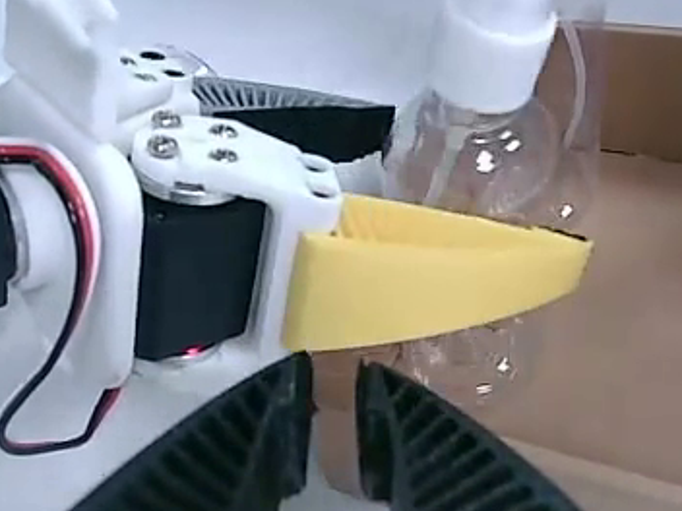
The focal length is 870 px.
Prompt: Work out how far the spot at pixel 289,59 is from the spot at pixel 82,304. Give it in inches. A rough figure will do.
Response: Roughly 10 in

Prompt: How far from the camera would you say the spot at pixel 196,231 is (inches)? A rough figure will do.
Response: Roughly 6 in

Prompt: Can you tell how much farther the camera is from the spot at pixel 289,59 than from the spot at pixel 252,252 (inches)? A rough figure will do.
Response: Roughly 9 in

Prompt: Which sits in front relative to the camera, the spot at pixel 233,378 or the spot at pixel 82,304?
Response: The spot at pixel 82,304

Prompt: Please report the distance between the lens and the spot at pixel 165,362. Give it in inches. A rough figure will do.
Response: Roughly 6 in

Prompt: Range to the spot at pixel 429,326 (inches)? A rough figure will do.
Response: Roughly 6 in

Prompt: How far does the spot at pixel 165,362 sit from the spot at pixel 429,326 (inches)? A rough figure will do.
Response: Roughly 2 in

